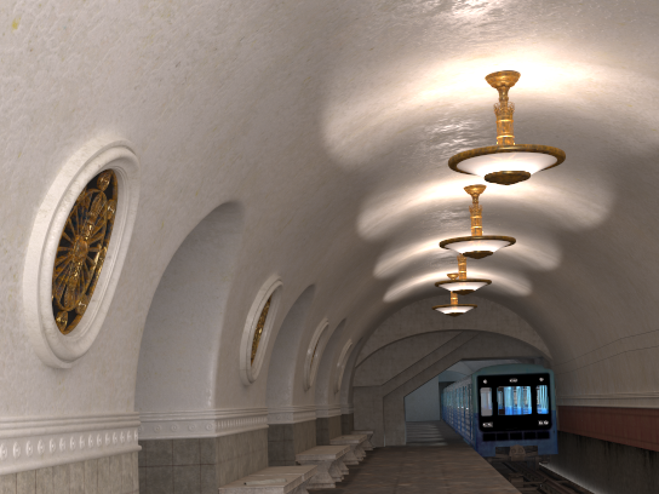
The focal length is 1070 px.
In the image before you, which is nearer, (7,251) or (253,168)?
(7,251)

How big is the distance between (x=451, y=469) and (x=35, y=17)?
15.6m

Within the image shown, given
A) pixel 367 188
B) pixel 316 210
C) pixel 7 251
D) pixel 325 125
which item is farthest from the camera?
pixel 367 188

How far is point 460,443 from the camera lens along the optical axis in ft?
96.6

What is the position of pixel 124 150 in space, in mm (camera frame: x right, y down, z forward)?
(-1034, -481, 5548)

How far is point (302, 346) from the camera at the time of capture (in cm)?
1608

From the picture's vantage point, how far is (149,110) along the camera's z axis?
5859 millimetres

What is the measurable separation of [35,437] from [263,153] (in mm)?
3527

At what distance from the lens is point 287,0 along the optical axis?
6264 mm

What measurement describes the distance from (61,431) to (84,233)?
104 centimetres

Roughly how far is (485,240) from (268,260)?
3.79m

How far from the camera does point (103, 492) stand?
6330 millimetres

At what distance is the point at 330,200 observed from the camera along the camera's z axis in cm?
1143

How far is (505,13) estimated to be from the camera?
7876 mm

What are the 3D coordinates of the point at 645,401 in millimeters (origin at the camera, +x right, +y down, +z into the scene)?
(5178, 2526, 17251)

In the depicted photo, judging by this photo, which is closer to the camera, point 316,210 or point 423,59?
point 423,59

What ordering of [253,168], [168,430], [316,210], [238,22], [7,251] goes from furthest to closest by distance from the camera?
1. [316,210]
2. [168,430]
3. [253,168]
4. [238,22]
5. [7,251]

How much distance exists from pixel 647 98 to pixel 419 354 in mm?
20223

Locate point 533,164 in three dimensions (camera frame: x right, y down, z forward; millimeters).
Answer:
(1717, -696, 9023)

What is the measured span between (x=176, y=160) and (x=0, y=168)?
2188 millimetres

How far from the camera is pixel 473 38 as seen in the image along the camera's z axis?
832 cm

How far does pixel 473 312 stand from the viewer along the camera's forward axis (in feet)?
92.4
